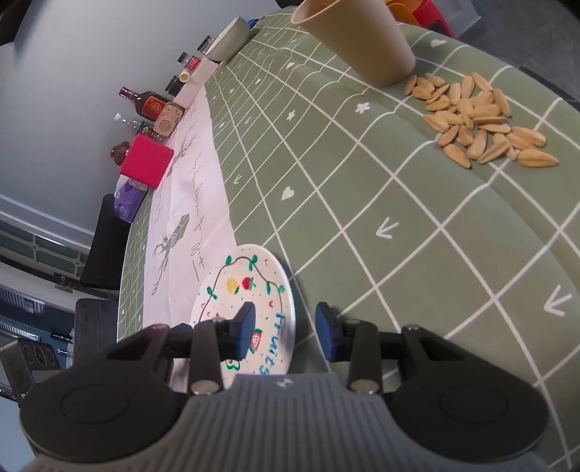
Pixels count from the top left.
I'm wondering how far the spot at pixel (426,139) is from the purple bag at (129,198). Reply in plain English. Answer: My estimate is 833 mm.
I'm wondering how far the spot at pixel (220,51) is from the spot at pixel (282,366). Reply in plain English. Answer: My estimate is 710 mm.
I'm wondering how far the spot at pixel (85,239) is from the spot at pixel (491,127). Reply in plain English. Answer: My estimate is 1546 mm.
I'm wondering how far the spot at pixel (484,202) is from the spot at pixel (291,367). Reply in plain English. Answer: My estimate is 153 mm.
